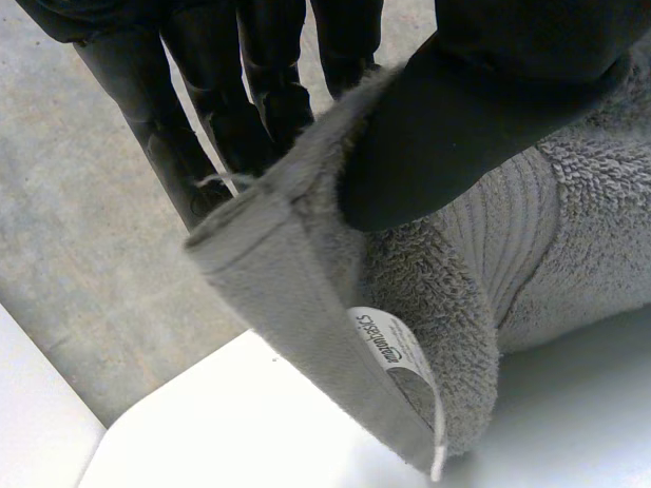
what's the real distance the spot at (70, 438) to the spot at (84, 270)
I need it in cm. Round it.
22 cm.
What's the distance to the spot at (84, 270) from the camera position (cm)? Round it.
59 cm.
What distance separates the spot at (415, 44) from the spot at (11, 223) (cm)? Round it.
65 cm.
